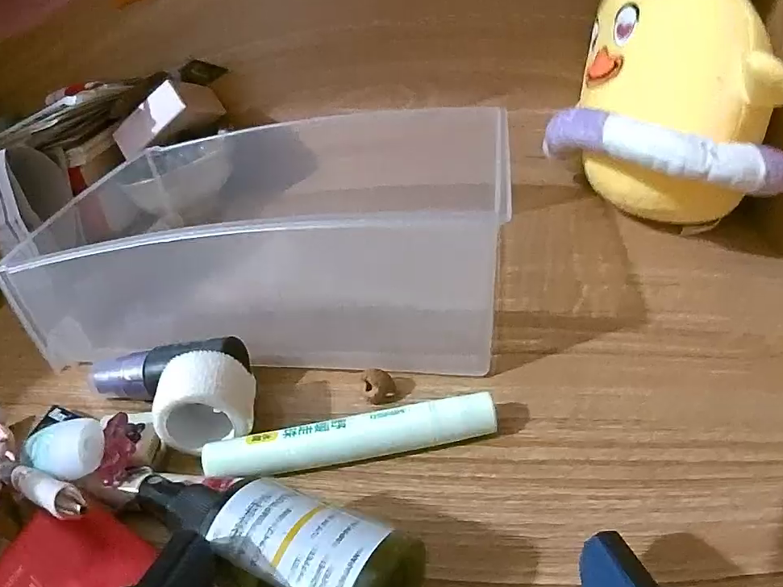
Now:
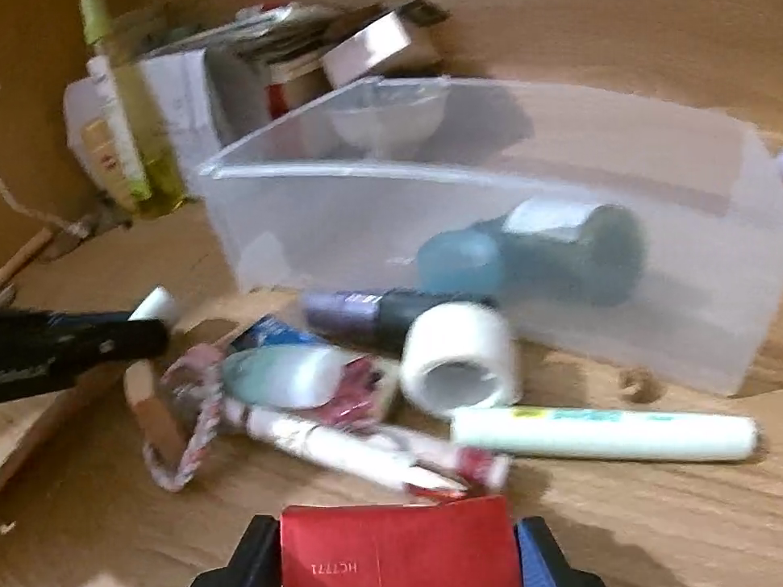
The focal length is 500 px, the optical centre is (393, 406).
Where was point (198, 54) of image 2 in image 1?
[1, 153]
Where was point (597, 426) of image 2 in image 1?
[327, 435]
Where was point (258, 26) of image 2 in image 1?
[52, 115]
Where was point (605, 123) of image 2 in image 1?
[360, 143]
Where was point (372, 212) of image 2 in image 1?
[124, 282]
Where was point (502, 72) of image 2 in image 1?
[282, 114]
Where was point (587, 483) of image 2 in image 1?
[330, 488]
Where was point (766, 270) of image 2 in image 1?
[465, 246]
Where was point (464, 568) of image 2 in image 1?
hidden
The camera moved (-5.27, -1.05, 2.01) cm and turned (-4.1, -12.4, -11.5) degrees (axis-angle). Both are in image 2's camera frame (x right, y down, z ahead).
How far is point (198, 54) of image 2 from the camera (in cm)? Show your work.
Match in image 1: (1, 153)
Lens distortion: too large to triangulate
Estimated depth ~ 26.5 cm
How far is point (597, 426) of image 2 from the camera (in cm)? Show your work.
Match in image 1: (327, 435)
Lens distortion: too large to triangulate
Estimated depth ~ 15.4 cm
